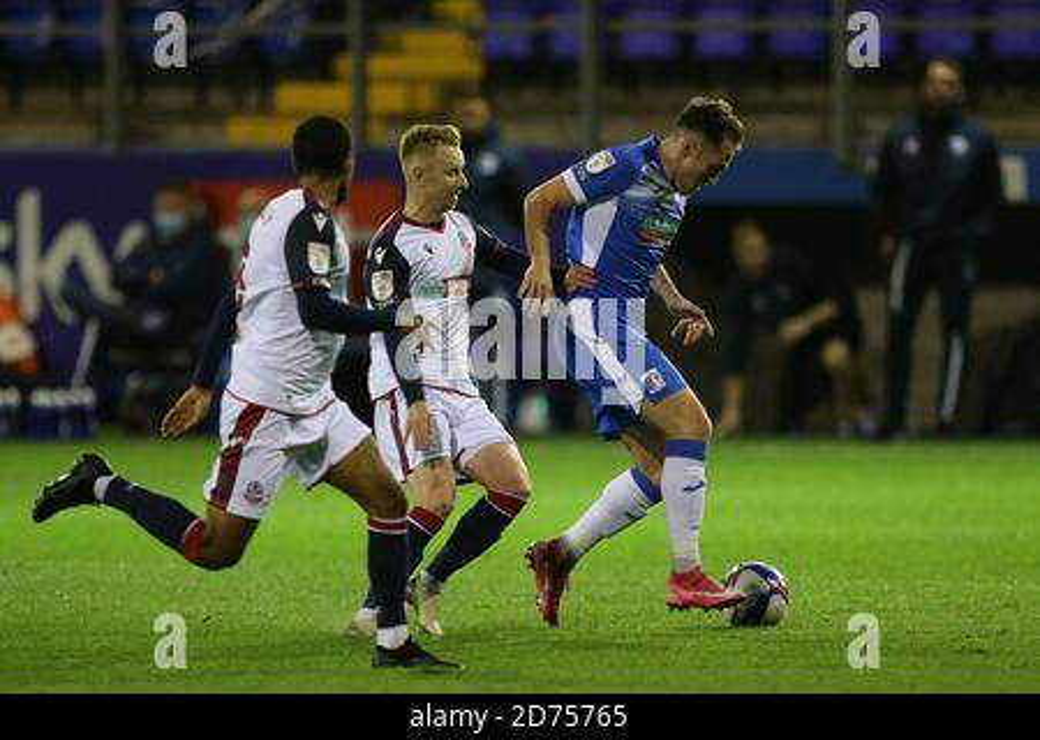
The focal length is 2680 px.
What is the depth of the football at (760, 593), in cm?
967.2
